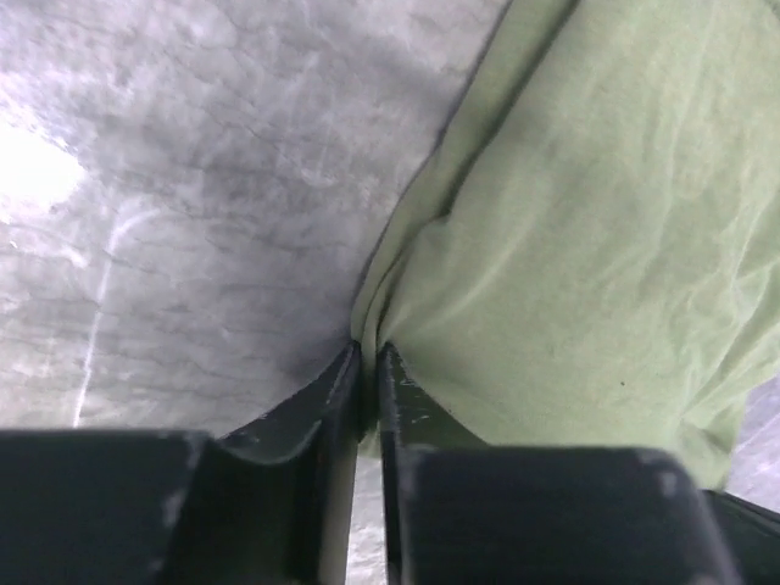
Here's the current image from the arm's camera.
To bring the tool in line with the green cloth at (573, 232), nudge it right.
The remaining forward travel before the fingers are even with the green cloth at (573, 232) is 3.2 cm.
